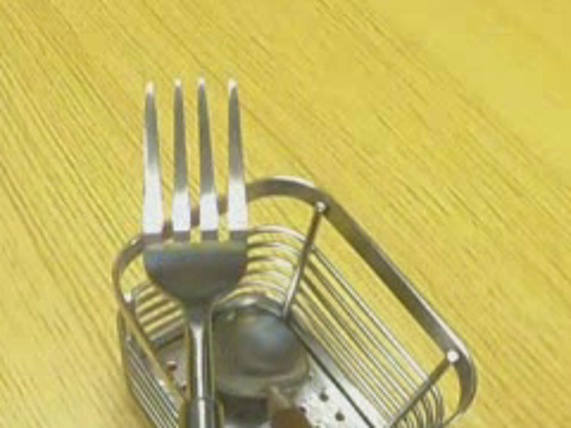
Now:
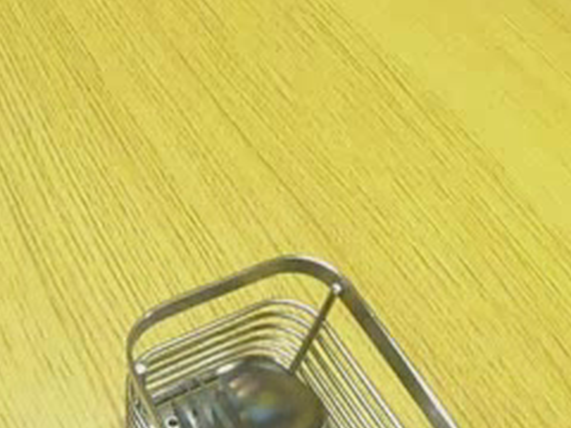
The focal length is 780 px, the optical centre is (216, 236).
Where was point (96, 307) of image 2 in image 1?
[87, 260]
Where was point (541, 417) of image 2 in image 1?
[547, 343]
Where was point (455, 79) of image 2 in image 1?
[431, 22]
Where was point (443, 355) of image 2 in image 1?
[442, 287]
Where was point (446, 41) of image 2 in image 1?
out of view
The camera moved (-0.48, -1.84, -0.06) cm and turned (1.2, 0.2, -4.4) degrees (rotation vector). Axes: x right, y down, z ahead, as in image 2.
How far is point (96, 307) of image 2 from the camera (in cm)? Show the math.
Match in image 1: (87, 260)
Lens distortion: too large to triangulate
Estimated depth ~ 30.7 cm
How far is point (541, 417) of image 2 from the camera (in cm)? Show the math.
Match in image 1: (547, 343)
Lens distortion: too large to triangulate
Estimated depth ~ 28.2 cm
